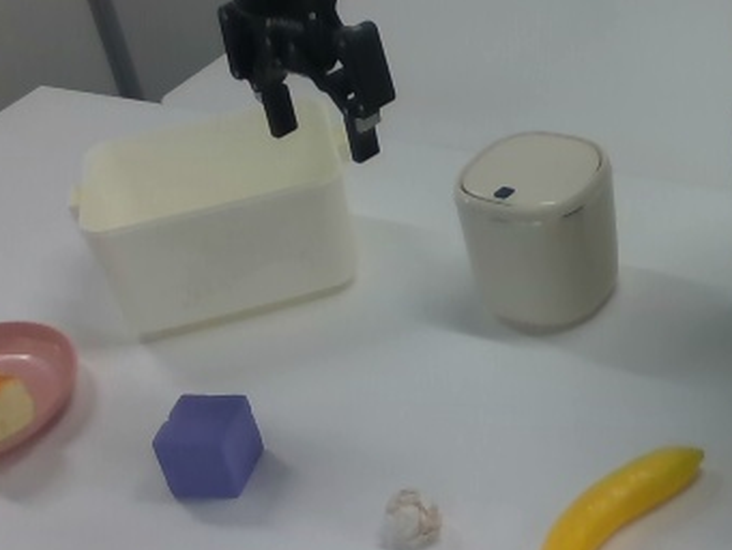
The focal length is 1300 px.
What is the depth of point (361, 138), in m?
0.923
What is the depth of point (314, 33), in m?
0.892
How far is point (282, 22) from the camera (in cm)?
90.9
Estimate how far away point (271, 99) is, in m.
0.973
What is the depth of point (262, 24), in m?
0.925
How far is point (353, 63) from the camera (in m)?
0.879
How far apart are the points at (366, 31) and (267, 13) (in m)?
0.067
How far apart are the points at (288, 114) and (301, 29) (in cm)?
10.7
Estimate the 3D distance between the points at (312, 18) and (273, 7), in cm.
2.8
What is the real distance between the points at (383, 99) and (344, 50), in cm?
4.5
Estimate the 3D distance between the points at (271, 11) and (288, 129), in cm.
13.7
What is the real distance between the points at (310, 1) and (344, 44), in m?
0.038
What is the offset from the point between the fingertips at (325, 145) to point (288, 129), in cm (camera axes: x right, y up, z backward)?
-3.2, 1.3, -2.5
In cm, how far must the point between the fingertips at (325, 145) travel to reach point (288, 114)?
4.5
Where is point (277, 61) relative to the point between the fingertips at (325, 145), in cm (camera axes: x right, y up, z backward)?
-2.8, 5.8, 3.3
